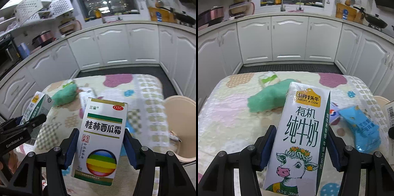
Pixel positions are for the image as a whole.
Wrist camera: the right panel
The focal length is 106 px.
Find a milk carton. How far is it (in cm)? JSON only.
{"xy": [298, 138], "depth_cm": 9.0}
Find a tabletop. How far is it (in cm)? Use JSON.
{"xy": [224, 121], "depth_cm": 21.6}
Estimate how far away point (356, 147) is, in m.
0.179
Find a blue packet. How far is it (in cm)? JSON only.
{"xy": [361, 127], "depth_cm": 19.3}
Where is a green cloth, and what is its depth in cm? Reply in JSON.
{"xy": [269, 98], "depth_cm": 22.7}
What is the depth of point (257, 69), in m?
1.321
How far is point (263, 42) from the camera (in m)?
1.149
